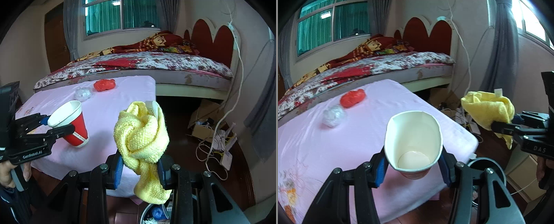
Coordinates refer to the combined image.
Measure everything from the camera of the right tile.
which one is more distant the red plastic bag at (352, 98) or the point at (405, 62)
The point at (405, 62) is farther.

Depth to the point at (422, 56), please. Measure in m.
That's 0.745 m.

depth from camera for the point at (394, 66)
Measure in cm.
Its depth is about 61.3 cm.

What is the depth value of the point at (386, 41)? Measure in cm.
Estimated at 111.4 cm.

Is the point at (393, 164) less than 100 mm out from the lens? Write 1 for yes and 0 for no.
1

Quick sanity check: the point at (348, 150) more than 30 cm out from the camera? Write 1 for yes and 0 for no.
0

